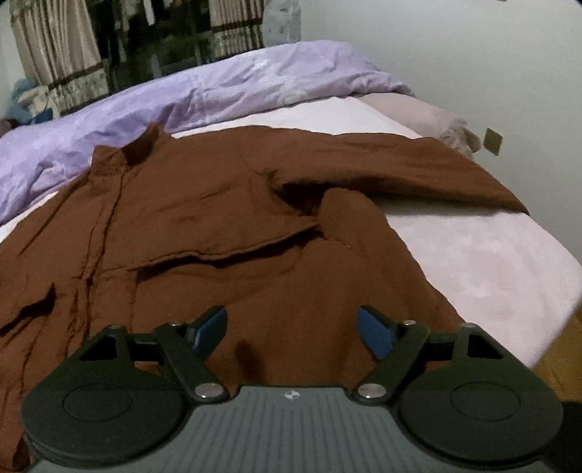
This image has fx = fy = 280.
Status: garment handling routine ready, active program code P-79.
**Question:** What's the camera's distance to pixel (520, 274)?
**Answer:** approx. 19.5 centimeters

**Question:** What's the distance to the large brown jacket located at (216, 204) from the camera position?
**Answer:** approx. 27.5 centimeters

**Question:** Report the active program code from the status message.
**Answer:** P-79

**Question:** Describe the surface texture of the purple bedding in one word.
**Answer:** Wrinkled

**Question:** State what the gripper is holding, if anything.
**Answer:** The gripper isn't holding anything.

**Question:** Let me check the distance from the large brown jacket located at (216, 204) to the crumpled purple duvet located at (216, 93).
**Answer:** approx. 40.6 centimeters

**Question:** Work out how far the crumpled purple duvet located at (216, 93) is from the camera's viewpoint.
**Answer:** approx. 54.5 centimeters

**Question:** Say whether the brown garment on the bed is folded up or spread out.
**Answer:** The brown garment is spread out across the bed.

